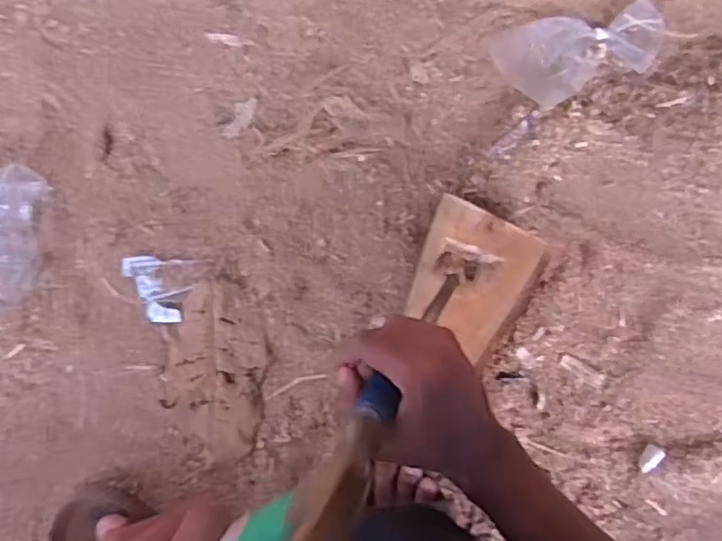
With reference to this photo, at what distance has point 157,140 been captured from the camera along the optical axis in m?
0.60

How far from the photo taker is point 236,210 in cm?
60.0

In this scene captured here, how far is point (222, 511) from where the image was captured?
0.33 metres

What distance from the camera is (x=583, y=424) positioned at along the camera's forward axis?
0.59 metres

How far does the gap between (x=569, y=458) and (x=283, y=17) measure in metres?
0.49

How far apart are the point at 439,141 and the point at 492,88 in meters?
0.07

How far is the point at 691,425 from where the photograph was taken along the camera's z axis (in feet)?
1.93

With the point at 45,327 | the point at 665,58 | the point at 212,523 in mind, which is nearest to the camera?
the point at 212,523

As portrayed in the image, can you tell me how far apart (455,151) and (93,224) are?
0.34m

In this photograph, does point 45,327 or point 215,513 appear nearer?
point 215,513

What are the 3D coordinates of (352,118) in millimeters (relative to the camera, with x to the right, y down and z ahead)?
(-8, -143, 607)

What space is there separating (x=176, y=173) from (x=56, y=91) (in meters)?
0.13

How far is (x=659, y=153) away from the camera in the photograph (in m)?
0.62

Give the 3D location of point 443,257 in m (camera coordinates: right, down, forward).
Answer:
(0.074, -0.012, 0.576)

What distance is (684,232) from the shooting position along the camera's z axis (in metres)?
0.61

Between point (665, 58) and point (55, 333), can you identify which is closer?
point (55, 333)

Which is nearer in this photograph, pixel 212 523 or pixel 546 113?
pixel 212 523

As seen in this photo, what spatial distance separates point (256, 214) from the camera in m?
0.60

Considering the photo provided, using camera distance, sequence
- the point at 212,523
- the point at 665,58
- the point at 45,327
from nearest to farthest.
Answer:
1. the point at 212,523
2. the point at 45,327
3. the point at 665,58

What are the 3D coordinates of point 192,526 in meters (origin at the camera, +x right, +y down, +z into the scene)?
(-0.084, 0.127, 0.324)

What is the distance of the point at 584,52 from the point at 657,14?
84 mm

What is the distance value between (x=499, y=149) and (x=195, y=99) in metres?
0.29

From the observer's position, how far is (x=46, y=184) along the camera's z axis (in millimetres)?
574
